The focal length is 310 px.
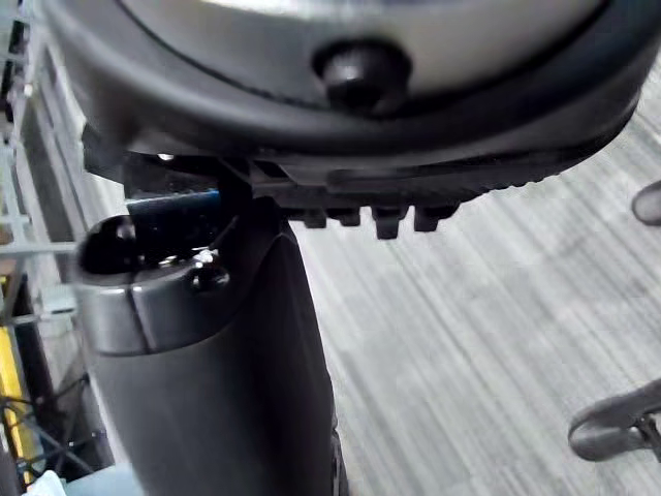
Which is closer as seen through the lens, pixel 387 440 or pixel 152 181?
pixel 152 181

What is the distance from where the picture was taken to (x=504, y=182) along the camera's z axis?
0.07m

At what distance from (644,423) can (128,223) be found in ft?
2.52

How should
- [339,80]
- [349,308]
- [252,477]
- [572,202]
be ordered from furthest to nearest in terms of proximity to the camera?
[349,308] > [572,202] > [252,477] > [339,80]

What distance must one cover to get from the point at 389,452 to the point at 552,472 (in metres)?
0.38

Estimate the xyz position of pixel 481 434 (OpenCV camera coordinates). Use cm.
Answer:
(32.3, 40.3, 68.9)

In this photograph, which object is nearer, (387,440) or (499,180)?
(499,180)

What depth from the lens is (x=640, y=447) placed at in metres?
0.51

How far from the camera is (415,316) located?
71.7 cm

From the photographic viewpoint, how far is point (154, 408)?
0.06 metres

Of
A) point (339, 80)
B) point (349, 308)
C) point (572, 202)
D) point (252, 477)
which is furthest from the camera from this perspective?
point (349, 308)

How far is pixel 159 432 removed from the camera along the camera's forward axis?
5.8cm

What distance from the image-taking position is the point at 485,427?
68.0cm

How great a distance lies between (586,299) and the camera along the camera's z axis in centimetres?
53.3

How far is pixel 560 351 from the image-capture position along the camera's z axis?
57.1 centimetres

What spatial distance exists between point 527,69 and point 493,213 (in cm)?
59.8

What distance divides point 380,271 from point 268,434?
0.68 m

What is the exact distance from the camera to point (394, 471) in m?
0.85

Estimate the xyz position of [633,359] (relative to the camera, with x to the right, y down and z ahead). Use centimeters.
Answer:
(49.8, 17.7, 51.1)

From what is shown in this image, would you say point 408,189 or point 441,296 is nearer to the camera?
point 408,189

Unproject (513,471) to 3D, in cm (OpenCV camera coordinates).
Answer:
(38.4, 47.3, 66.7)

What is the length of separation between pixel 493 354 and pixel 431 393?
18.5 centimetres

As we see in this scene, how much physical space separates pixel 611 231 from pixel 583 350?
216 mm
